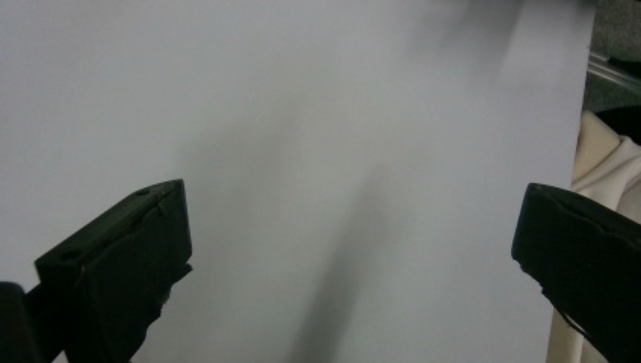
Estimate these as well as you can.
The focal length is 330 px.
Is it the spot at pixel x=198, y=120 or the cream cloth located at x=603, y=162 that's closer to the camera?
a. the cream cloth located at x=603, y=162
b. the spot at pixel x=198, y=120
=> b.
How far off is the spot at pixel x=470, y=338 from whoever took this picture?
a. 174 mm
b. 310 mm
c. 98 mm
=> a.
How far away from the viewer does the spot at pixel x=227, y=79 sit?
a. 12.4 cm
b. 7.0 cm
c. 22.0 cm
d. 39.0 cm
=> c.
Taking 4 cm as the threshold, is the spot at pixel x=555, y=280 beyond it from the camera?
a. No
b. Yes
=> b.
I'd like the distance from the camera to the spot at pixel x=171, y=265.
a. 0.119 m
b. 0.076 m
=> b.
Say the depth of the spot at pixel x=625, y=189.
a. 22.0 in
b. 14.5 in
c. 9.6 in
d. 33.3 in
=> c.
